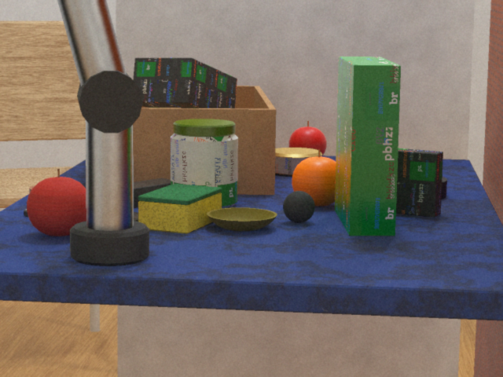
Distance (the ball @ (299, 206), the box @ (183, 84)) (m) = 0.38
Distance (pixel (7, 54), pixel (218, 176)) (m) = 1.75
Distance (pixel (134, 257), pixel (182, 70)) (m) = 0.57
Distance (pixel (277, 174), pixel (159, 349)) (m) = 0.64
